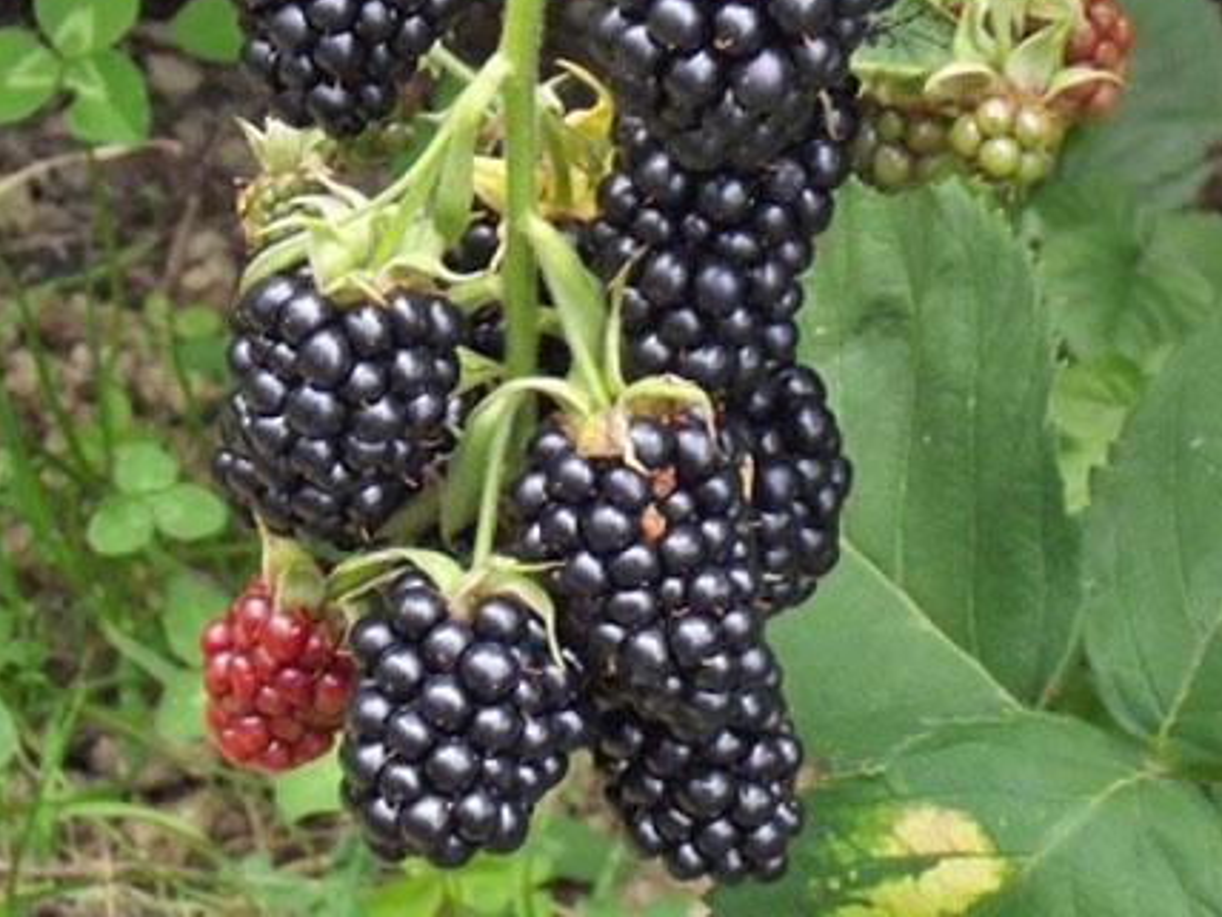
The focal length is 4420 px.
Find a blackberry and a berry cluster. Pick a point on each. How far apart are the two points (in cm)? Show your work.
Blackberry: at (652, 569), depth ≈ 36.5 cm
Berry cluster: at (740, 12), depth ≈ 34.3 cm
Difference across the image ≈ 4.5 cm
Depth difference = 36.5 - 34.3 = 2.2 cm
Total distance = sqrt(difference across the image^2 + depth difference^2) = sqrt(4.5^2 + 2.2^2) = 5.0 cm
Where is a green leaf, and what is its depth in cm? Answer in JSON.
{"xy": [946, 424], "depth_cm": 47.1}
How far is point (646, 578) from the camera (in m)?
0.36
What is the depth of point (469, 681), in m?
0.37
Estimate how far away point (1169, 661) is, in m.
0.47
